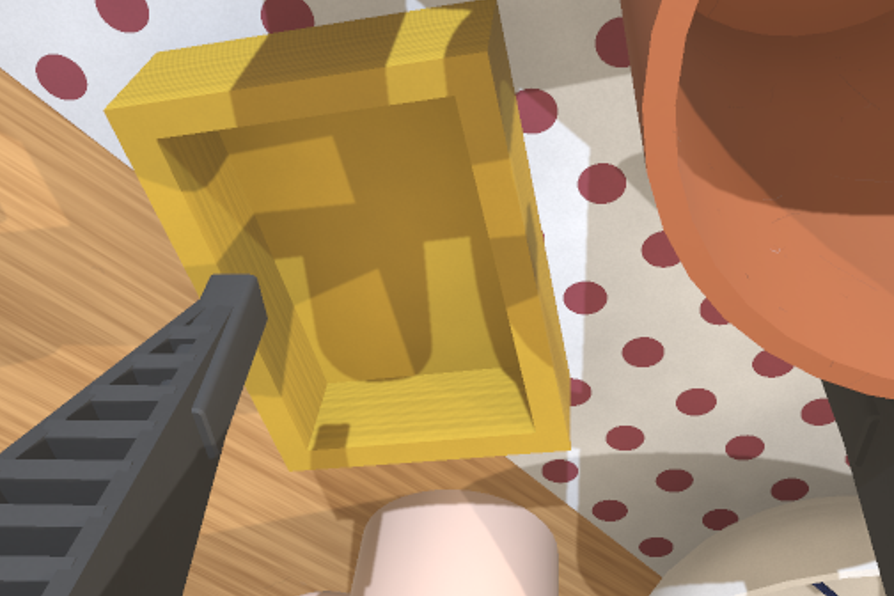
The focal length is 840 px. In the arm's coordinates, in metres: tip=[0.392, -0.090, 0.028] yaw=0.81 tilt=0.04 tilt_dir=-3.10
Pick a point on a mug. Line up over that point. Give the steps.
Mug: pixel (884, 50)
Going straight down, the gripper lands at: (537, 143)
Gap right in the picture: about 0.067 m
Gap up in the picture: about 0.032 m
Picture right, in the arm's axes = (cos(yaw), sin(yaw)) = (cos(0.81), sin(0.81)) = (0.689, 0.724)
Picture up, in the arm's axes = (-sin(yaw), cos(yaw)) = (-0.724, 0.689)
Move = gap right * picture right + gap up * picture up = 0.067 * (0.689, 0.724) + 0.032 * (-0.724, 0.689) = (0.023, 0.071) m
Goal = tip + move = (0.392, -0.090) + (0.023, 0.071) = (0.415, -0.019) m
Distance to move = sqrt(0.023^2 + 0.071^2) = 0.075 m
Already lined up (within 0.02 m)? 0.075 >= 0.02, so no
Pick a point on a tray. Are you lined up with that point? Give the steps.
Tray: pixel (366, 231)
Going straight down, the gripper lands at: (537, 143)
Gap right in the picture: about -0.043 m
Gap up in the picture: about -0.024 m
Picture right, in the arm's axes = (cos(yaw), sin(yaw)) = (cos(0.81), sin(0.81)) = (0.689, 0.724)
Picture up, in the arm's axes = (-sin(yaw), cos(yaw)) = (-0.724, 0.689)
Move = gap right * picture right + gap up * picture up = -0.043 * (0.689, 0.724) + (-0.024) * (-0.724, 0.689) = (-0.012, -0.048) m
Goal = tip + move = (0.392, -0.090) + (-0.012, -0.048) = (0.380, -0.138) m
Distance to move = sqrt((-0.012)^2 + (-0.048)^2) = 0.049 m
Lined up (within 0.02 m)? 0.049 >= 0.02, so no
